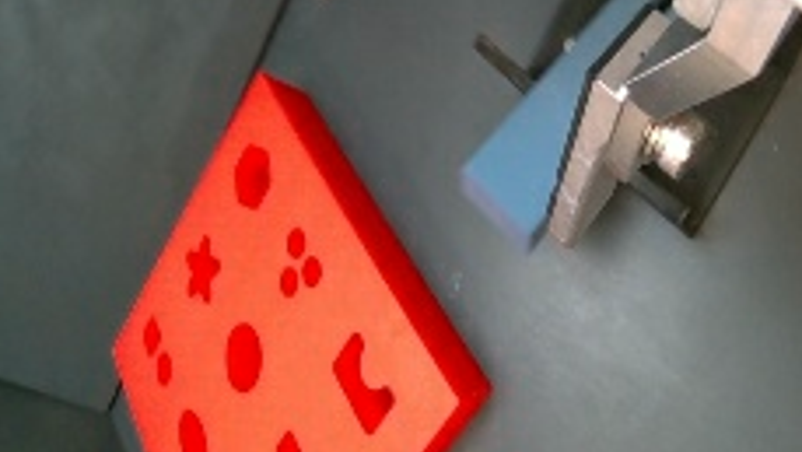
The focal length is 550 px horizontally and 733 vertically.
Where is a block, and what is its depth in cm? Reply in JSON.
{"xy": [292, 376], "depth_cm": 36.0}
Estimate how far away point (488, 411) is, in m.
0.34
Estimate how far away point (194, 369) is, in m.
0.41
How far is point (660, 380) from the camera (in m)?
0.29
